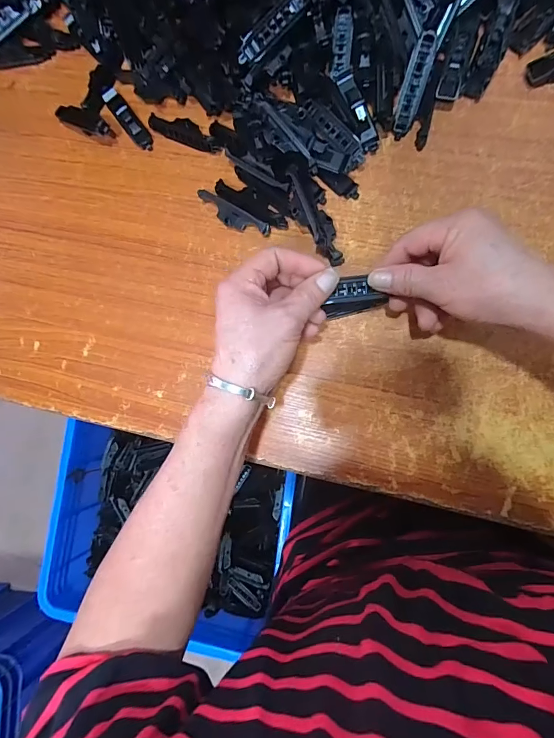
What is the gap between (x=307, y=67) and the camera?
14.06 inches

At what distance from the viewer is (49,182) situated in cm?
41.6

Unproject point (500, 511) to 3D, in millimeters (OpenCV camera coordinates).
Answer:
(190, 121, 328)

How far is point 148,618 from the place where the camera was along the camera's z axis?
250 mm

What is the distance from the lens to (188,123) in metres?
0.40

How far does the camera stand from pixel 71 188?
1.361 ft

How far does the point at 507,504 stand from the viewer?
32.8cm

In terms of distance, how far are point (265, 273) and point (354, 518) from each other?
27.4 centimetres

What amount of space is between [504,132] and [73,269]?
17.40 inches

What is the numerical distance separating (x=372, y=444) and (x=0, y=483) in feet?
3.68

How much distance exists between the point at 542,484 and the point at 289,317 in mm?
259

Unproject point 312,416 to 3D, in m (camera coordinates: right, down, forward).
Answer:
(0.033, 0.044, 0.359)

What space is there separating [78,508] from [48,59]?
27.09 inches

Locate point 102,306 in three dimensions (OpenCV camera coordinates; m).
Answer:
(-0.180, -0.065, 0.399)

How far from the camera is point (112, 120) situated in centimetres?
41.2

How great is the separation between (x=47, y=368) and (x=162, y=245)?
0.570ft

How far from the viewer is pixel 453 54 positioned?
0.35m

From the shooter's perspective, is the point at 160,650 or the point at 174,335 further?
the point at 174,335

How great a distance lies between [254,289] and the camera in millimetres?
281

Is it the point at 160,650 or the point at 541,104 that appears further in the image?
the point at 541,104

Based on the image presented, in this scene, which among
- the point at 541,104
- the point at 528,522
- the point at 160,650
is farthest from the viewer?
the point at 541,104

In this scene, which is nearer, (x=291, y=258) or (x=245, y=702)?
(x=245, y=702)

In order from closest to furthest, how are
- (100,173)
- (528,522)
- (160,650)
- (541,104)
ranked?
(160,650) → (528,522) → (541,104) → (100,173)
